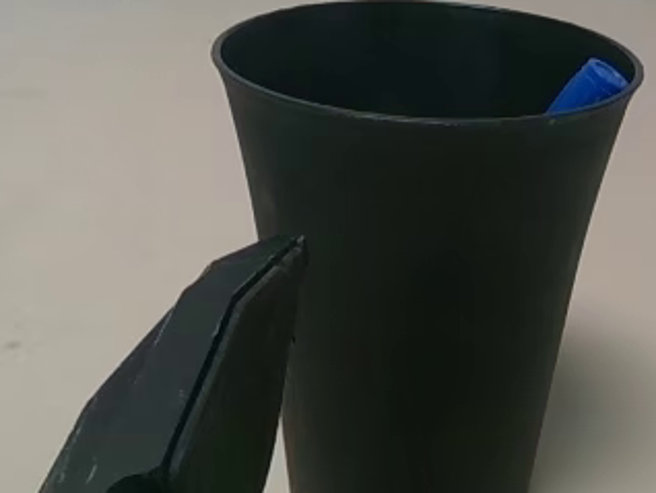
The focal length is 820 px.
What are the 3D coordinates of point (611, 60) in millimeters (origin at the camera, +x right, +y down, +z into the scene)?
(56, -36, 151)

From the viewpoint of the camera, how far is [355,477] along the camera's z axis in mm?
164

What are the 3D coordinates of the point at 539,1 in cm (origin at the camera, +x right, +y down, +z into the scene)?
(19.1, -22.2, 70.4)

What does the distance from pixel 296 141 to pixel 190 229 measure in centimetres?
20.9

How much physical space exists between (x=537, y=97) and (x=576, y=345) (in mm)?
111

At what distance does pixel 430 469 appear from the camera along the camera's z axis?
15.8cm

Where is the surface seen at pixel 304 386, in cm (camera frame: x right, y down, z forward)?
(-0.4, 2.7, 16.1)

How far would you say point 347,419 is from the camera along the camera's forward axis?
0.511ft

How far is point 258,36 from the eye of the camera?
168 millimetres

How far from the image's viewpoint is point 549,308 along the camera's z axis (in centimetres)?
15.0

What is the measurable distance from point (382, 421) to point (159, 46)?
447 millimetres

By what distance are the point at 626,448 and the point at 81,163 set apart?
0.881ft

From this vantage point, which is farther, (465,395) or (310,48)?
(310,48)

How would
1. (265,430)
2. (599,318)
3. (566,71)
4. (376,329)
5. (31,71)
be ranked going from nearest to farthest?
(265,430) < (376,329) < (566,71) < (599,318) < (31,71)

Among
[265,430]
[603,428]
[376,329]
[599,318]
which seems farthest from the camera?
[599,318]

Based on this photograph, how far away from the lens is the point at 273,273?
4.33 inches

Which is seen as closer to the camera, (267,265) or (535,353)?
(267,265)

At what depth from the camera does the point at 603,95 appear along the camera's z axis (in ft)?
0.44

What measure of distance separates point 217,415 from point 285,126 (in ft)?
0.16

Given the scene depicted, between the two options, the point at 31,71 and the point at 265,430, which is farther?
the point at 31,71

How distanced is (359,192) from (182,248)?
0.654ft

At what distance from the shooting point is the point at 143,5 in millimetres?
648

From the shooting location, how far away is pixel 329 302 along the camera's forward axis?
0.460ft
